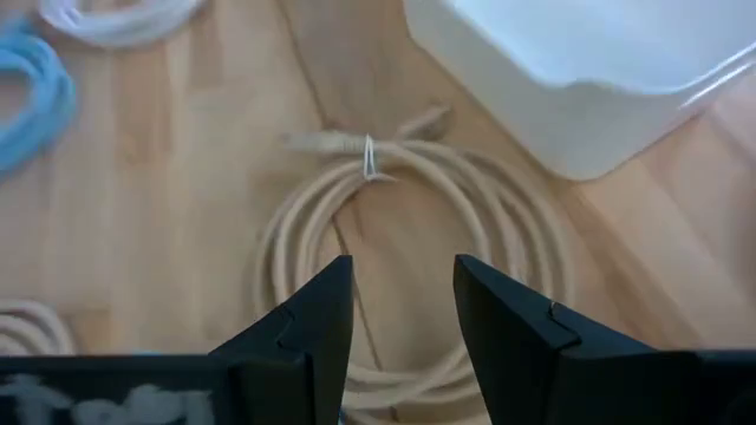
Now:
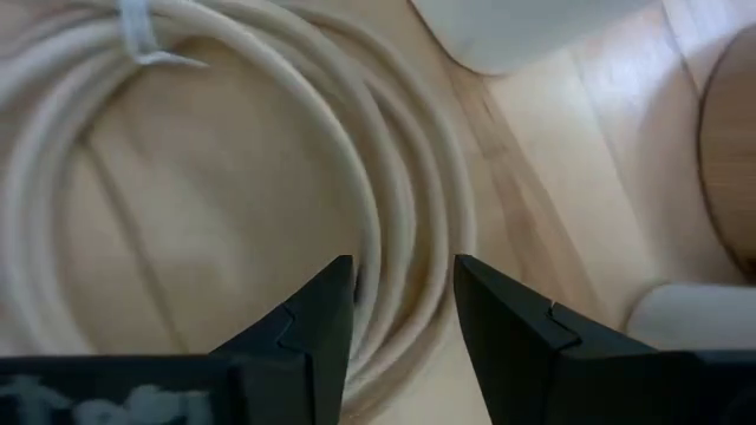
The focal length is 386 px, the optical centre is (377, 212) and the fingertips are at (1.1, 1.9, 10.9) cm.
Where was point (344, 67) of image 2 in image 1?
[479, 179]
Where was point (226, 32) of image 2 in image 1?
[413, 160]
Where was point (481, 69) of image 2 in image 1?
[572, 177]
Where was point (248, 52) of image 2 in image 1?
[423, 170]
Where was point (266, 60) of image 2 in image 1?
[431, 172]
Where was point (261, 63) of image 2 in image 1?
[428, 174]
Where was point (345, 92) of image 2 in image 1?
[479, 193]
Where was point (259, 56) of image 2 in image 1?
[428, 171]
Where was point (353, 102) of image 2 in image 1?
[484, 200]
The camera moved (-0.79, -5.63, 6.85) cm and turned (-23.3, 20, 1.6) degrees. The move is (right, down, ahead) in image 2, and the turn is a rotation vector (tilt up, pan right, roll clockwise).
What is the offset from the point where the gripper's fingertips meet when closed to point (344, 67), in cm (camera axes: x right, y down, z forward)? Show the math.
In image 1: (479, 179)
Lens distortion: small
Without the rotation = (479, 179) rotated by (23.3, -20, -1.6) degrees = (341, 6)
Disparity in y = 6 − 67 = -61 px
Pixels from centre = 6 − 212 = -206 px
Depth = (focal length × move down − pixels from centre × move ahead) / disparity = (386 × (-5.63) − (-206) × 6.85) / (-61) = (-2173.18 − (-1411.1)) / (-61) = -762.08 / (-61) = 12.5 cm
Right of the camera = (x − centre x) × depth / focal length = (344 − 377) × 12.5 / 386 = -1.1 cm
Down from the camera = (y − centre y) × depth / focal length = (67 − 212) × 12.5 / 386 = -4.7 cm
Offset = (right, down, depth) − fingertips = (-1.1, -4.7, 12.5) − (1.1, 1.9, 10.9) = (-2.2, -6.6, 1.6) cm
Would closing now pinch that exact spot? no
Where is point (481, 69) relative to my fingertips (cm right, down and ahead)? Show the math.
In image 1: (572, 177)
Lens distortion: small
Without the rotation = (572, 177) rotated by (23.3, -20, -1.6) degrees = (432, 11)
Disparity in y = 11 − 69 = -58 px
Pixels from centre = 11 − 212 = -201 px
Depth = (focal length × move down − pixels from centre × move ahead) / disparity = (386 × (-5.63) − (-201) × 6.85) / (-58) = (-2173.18 − (-1376.85)) / (-58) = -796.33 / (-58) = 13.7 cm
Right of the camera = (x − centre x) × depth / focal length = (481 − 377) × 13.7 / 386 = 3.7 cm
Down from the camera = (y − centre y) × depth / focal length = (69 − 212) × 13.7 / 386 = -5.1 cm
Offset = (right, down, depth) − fingertips = (3.7, -5.1, 13.7) − (1.1, 1.9, 10.9) = (2.6, -7.0, 2.8) cm
Would closing now pinch that exact spot? no
